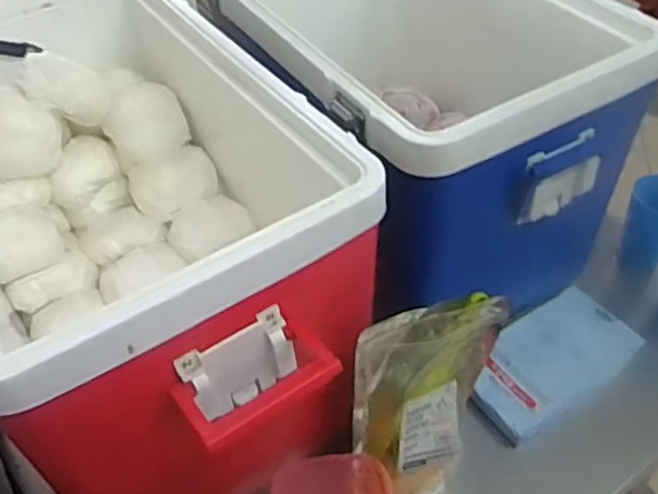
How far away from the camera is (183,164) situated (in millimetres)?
716

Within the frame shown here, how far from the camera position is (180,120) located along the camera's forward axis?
73.4cm

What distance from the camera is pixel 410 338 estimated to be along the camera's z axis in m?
0.59

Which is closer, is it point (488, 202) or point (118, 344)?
point (118, 344)

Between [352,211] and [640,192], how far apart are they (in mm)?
511

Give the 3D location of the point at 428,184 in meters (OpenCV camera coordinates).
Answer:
(0.085, -0.053, 0.554)

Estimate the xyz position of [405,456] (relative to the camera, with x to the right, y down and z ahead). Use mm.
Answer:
(71, 195, 605)

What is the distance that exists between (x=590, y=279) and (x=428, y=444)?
425mm

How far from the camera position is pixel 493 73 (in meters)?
0.95

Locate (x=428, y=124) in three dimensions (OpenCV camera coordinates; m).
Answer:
(0.131, -0.160, 0.855)

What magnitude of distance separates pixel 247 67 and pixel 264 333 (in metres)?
0.26

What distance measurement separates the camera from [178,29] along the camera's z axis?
672 mm

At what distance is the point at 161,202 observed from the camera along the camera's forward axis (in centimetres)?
70.9

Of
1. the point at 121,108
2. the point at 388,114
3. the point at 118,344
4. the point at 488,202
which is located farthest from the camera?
the point at 121,108

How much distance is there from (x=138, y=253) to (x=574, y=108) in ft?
1.44

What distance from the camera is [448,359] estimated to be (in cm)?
59.0

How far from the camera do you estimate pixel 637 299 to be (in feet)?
2.86

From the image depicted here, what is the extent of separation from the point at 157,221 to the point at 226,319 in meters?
0.28

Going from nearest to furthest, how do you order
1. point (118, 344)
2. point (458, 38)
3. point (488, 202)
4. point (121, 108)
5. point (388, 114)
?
point (118, 344)
point (388, 114)
point (488, 202)
point (121, 108)
point (458, 38)

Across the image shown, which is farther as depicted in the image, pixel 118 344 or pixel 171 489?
pixel 171 489

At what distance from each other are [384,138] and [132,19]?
1.343ft

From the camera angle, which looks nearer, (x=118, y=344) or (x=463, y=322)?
(x=118, y=344)

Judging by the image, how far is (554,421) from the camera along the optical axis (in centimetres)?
70.8
